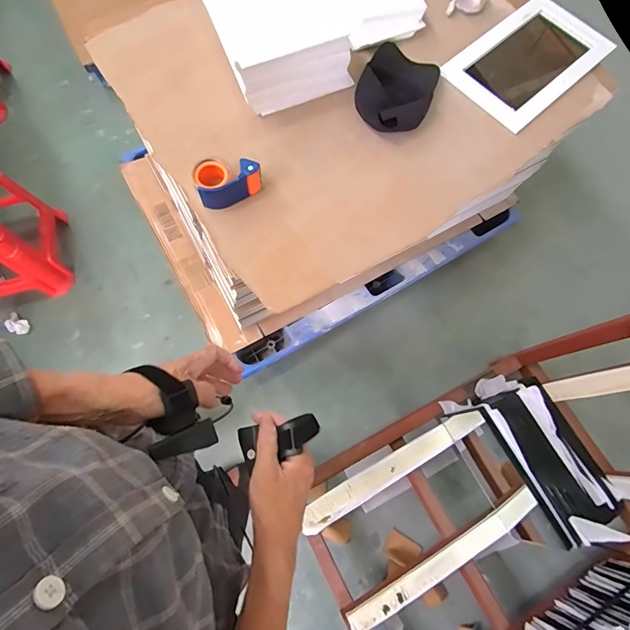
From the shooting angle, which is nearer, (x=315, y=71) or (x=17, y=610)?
(x=17, y=610)

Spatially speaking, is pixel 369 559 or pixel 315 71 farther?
pixel 369 559

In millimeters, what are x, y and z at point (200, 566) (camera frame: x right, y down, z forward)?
(-95, 206, 321)

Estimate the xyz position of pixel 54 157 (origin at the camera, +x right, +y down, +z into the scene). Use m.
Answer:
(-1.205, -0.726, 1.680)

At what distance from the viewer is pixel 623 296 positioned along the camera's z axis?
142.5cm

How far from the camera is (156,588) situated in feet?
0.849

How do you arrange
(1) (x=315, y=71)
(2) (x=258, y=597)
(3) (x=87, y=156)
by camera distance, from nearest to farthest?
(2) (x=258, y=597)
(1) (x=315, y=71)
(3) (x=87, y=156)

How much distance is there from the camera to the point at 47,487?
225 mm

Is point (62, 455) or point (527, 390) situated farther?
point (527, 390)

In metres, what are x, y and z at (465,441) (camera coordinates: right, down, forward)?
(0.577, 0.487, 1.561)

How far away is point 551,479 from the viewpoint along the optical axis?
108.3cm

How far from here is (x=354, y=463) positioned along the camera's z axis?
1218mm

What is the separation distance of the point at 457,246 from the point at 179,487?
1.343 metres

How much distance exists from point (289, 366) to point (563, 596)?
1.029m

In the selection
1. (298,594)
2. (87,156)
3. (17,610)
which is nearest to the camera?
(17,610)

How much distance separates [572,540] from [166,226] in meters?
1.523

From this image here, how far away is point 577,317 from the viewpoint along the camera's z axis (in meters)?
1.521

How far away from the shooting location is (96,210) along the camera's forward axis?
149.2cm

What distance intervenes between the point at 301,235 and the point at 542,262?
4.037ft

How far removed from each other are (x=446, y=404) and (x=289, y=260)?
2.472 feet

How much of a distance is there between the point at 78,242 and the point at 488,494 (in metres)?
1.754

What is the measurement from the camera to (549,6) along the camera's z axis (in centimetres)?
110.8

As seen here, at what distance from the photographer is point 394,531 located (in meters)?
1.413
